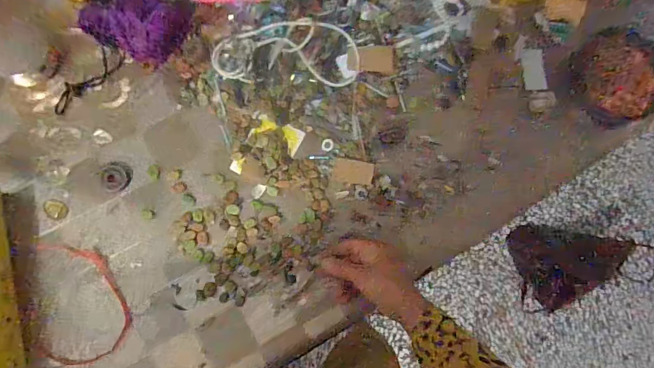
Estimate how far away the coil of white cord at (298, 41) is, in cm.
51.0
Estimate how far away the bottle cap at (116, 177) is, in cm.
49.7
